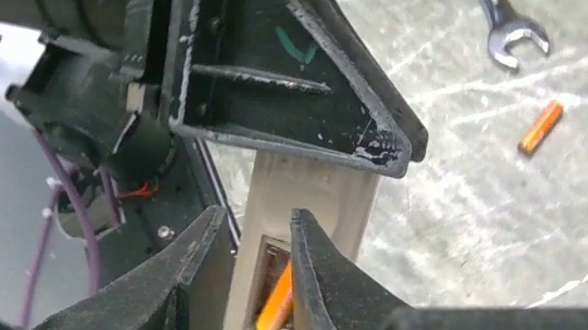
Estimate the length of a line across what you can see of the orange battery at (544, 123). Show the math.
Actual span: about 4.6 cm
Endpoints: (522, 153), (560, 103)
Span in pixels = sqrt((560 - 522)^2 + (153 - 103)^2) = 63 px
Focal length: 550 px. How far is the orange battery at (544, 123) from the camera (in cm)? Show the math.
Distance = focal length * actual span / span in pixels = 550 * 4.6 / 63 = 40.2 cm
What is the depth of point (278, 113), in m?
0.193
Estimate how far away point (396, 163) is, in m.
0.183
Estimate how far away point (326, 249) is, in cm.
10.7
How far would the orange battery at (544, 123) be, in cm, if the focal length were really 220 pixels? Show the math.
Distance = focal length * actual span / span in pixels = 220 * 4.6 / 63 = 16.1 cm
